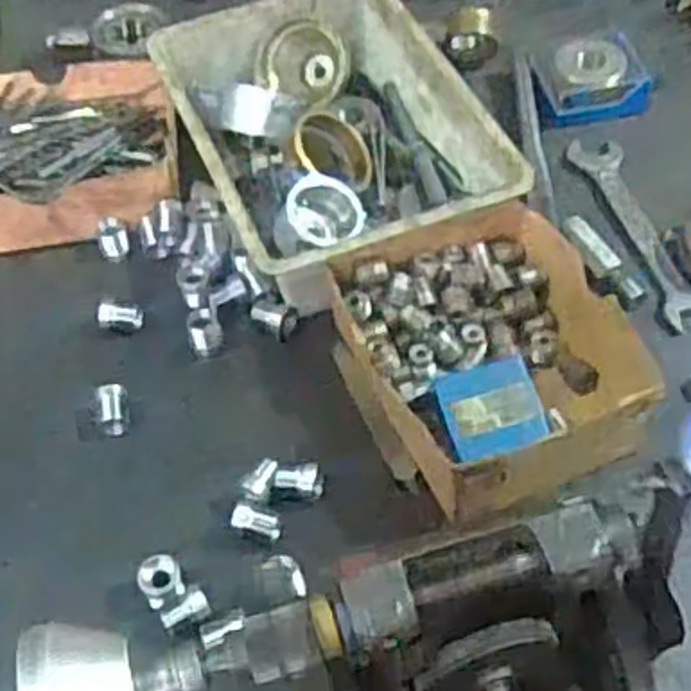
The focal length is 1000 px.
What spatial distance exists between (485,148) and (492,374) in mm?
155

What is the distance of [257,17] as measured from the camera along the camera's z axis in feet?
2.303

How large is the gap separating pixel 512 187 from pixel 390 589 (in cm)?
34.2

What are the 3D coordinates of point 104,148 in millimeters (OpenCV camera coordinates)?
(-163, -134, 678)

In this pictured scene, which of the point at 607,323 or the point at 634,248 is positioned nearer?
the point at 607,323

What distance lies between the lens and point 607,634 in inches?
13.58

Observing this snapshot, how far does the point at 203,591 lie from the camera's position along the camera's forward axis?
48.9 cm

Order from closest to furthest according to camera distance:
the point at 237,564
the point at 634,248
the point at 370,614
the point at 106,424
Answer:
the point at 370,614
the point at 237,564
the point at 106,424
the point at 634,248

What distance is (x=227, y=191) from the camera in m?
0.573

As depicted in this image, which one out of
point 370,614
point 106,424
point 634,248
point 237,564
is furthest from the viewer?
point 634,248

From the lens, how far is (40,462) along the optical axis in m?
0.571

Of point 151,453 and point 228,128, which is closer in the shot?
point 151,453

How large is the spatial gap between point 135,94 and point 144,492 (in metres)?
0.308

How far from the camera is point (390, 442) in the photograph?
1.813 ft

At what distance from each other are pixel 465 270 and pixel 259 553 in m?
0.203

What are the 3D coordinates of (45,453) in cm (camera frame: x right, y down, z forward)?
(-17.2, 6.2, 57.4)

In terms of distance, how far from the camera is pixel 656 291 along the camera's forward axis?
612mm

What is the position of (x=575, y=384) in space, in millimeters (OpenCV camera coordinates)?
(131, 22, 569)

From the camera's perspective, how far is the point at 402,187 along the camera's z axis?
0.647 meters

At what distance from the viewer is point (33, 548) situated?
1.734 feet

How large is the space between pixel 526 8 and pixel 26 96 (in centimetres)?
38.8

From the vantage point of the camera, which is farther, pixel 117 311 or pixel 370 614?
pixel 117 311

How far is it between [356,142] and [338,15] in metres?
0.132
